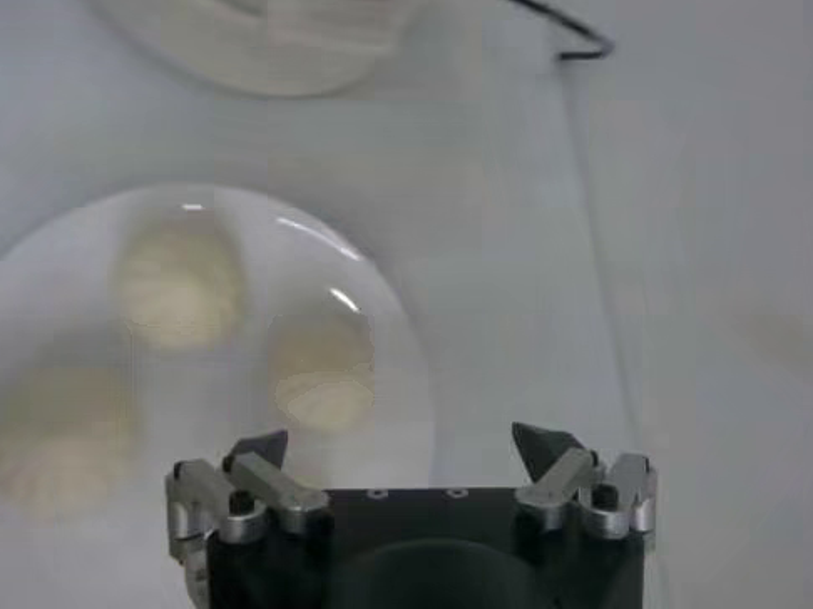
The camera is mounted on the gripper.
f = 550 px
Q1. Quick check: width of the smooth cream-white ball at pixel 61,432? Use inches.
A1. 3.1

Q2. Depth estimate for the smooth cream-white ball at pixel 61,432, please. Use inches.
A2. 12.4

